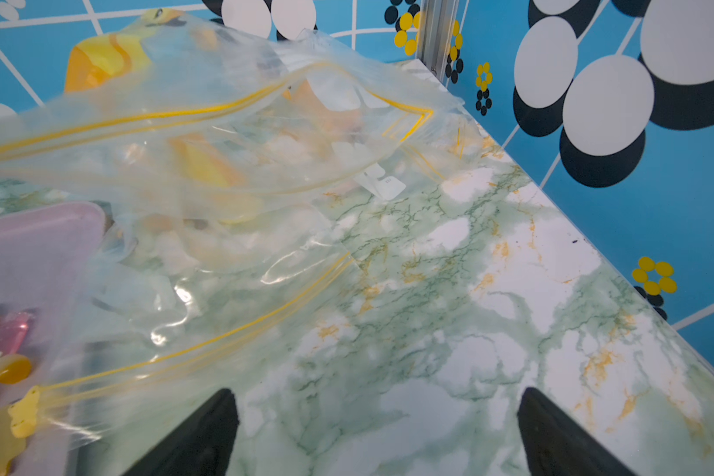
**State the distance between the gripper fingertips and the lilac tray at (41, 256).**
27.4 centimetres

